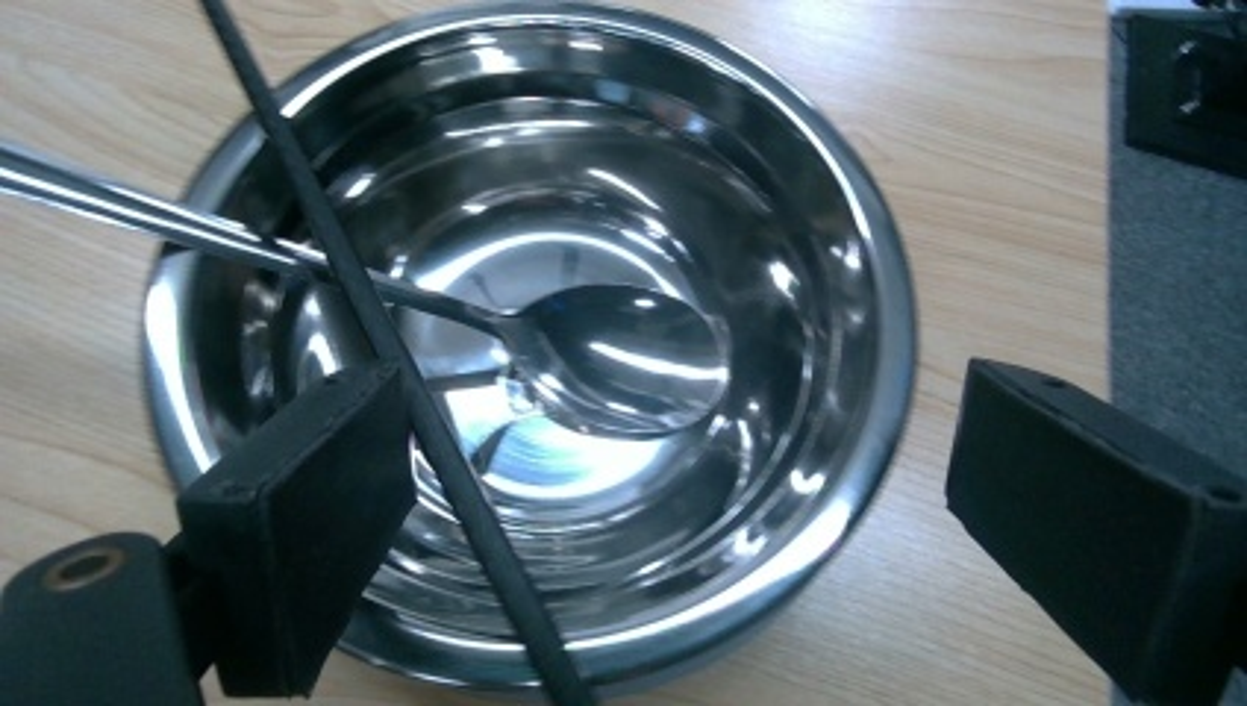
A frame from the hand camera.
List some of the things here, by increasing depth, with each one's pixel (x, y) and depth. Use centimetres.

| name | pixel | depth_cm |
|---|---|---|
| metal spoon | [604, 360] | 14.2 |
| shiny metal bowl | [498, 157] | 15.7 |

